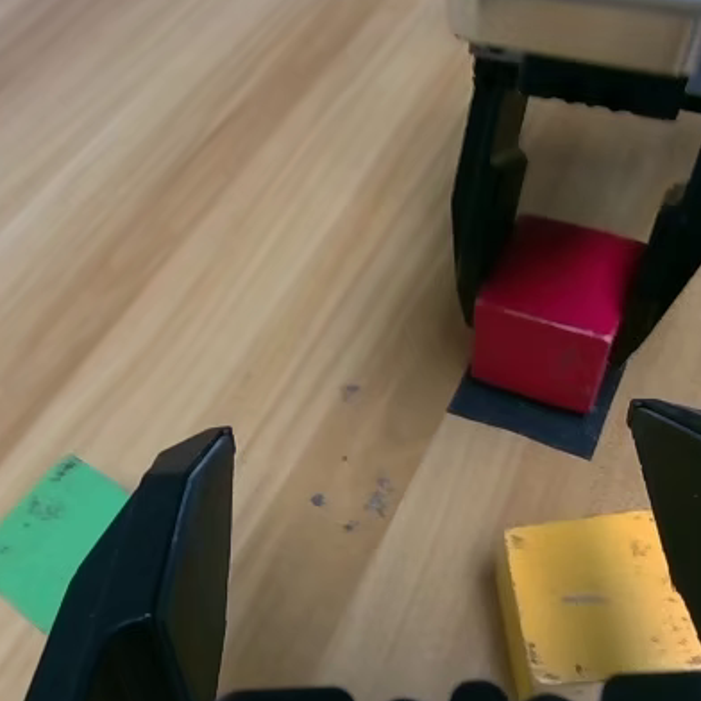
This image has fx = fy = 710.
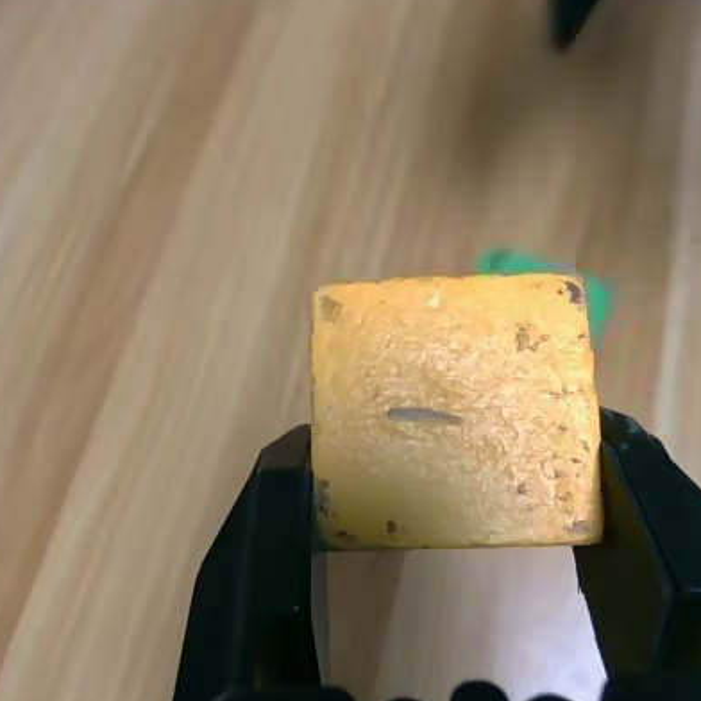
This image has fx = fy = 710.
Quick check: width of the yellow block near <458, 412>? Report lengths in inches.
The width of the yellow block near <458, 412> is 1.7 inches.
